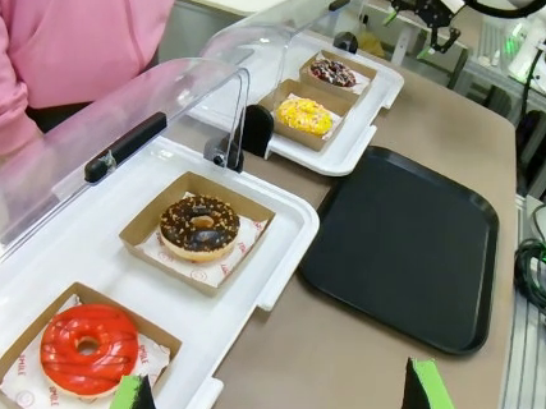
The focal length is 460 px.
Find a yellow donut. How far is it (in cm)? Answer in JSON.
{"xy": [302, 114], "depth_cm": 73.7}
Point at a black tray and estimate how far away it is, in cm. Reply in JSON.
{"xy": [402, 251], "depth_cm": 61.4}
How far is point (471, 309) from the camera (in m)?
0.57
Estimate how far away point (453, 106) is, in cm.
96.5
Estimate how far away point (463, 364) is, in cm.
50.0
